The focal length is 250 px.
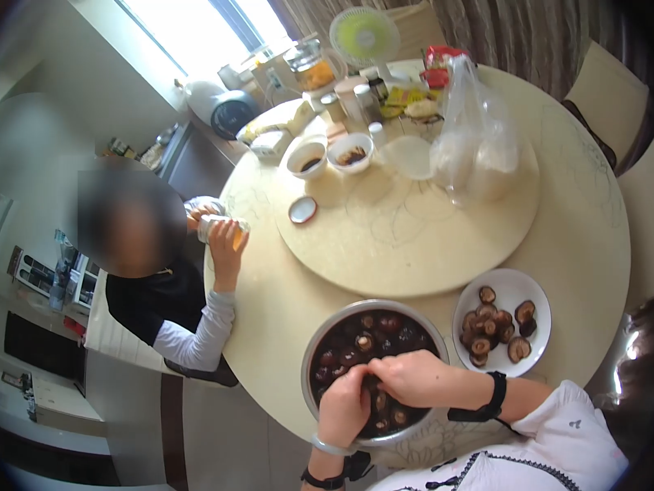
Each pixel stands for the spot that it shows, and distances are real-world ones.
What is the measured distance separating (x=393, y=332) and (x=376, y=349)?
0.120 ft

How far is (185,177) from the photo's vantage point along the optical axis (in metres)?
1.045

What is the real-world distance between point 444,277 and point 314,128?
57.3 centimetres

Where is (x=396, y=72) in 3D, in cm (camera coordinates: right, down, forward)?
(26.0, -62.1, 72.5)

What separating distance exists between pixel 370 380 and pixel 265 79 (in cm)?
127.8

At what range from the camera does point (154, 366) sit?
0.780 m

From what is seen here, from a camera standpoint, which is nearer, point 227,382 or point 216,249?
point 216,249

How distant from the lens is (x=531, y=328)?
11.80 inches

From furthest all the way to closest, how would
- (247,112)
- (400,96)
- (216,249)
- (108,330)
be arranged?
1. (247,112)
2. (108,330)
3. (400,96)
4. (216,249)

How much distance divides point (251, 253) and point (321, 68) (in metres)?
0.685

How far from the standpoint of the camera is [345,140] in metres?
0.567

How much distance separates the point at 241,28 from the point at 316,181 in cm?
140.6

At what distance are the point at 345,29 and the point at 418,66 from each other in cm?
34.2

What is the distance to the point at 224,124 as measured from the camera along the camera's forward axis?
103.5 cm

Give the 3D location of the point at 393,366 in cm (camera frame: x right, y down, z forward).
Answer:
(9.1, 16.4, 30.3)

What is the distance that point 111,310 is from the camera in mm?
477

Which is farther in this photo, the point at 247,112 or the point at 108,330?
the point at 247,112

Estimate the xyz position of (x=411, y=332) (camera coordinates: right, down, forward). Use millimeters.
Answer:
(129, 133, 353)

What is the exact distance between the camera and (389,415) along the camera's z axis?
1.002ft

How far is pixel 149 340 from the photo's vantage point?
519mm

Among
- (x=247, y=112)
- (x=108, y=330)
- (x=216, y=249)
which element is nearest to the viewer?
(x=216, y=249)

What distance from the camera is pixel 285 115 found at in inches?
29.07
